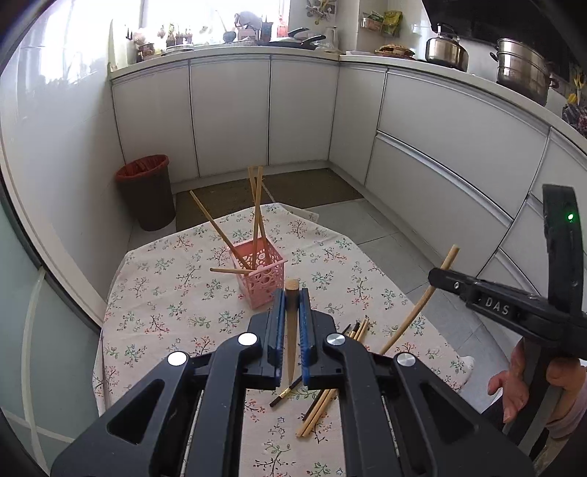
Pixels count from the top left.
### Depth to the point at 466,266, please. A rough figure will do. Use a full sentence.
Judging by eye, the point at 466,266 is 665mm from the camera.

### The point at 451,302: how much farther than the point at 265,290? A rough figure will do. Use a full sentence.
The depth gap between the point at 265,290 and the farther point at 451,302 is 336mm.

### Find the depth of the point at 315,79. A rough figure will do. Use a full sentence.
The camera sees the point at 315,79 at a depth of 1016mm.

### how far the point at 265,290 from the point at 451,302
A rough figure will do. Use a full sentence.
Measured point to point, the point at 265,290 and the point at 451,302 are 779mm apart.

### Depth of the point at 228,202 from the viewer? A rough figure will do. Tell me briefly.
Measured from the camera, the point at 228,202 is 1119mm away.

